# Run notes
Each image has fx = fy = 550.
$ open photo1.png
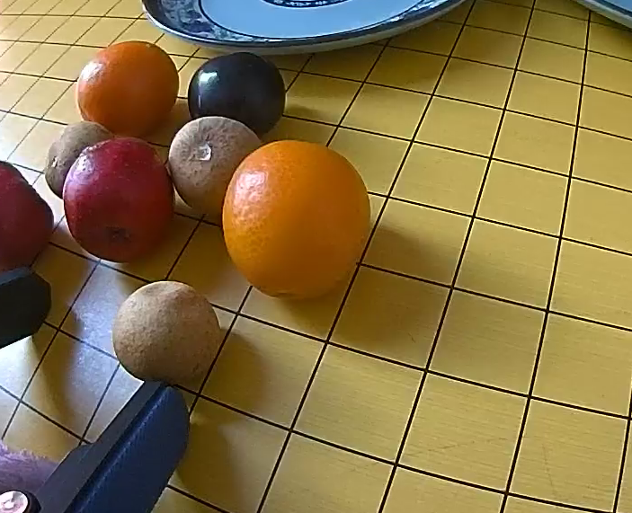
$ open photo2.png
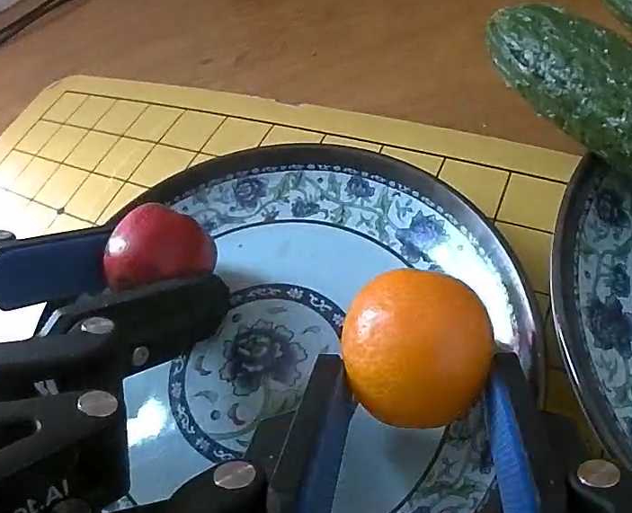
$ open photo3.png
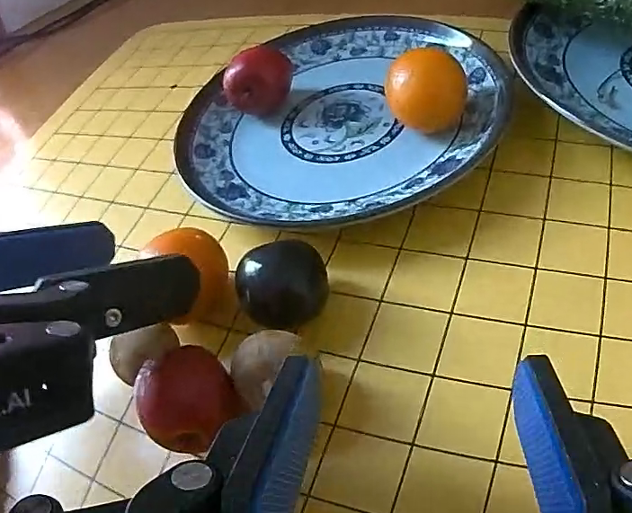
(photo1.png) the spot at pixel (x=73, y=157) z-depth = 14 centimetres.
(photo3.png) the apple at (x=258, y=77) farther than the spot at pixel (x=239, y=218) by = 4 centimetres.
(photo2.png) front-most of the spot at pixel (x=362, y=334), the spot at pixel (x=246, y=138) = The spot at pixel (x=362, y=334).
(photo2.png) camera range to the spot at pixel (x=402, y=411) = 11 centimetres.
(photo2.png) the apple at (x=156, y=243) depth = 15 centimetres.
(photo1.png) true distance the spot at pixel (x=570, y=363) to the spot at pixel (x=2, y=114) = 23 centimetres.
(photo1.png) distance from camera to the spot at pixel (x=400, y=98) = 17 centimetres.
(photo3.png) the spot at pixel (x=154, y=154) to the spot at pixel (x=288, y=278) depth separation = 10 centimetres.
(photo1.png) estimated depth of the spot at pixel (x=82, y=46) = 22 centimetres.
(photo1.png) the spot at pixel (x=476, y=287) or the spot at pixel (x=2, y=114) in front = The spot at pixel (x=476, y=287).
